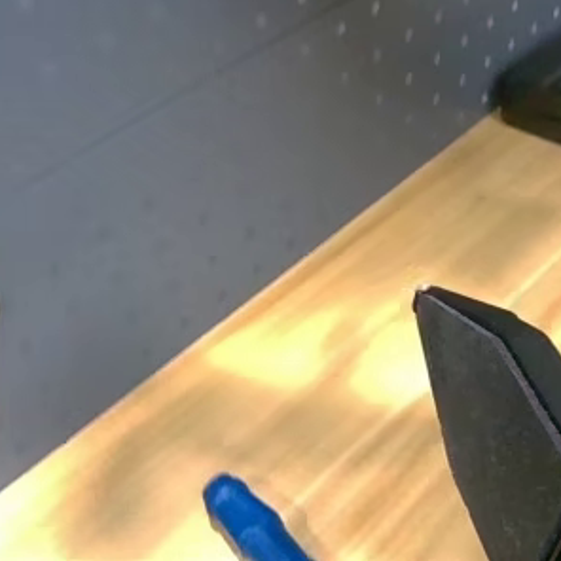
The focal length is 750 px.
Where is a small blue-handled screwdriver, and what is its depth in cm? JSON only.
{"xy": [253, 527], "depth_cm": 28.9}
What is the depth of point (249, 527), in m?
0.289
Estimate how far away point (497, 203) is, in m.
0.436
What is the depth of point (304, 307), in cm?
39.7
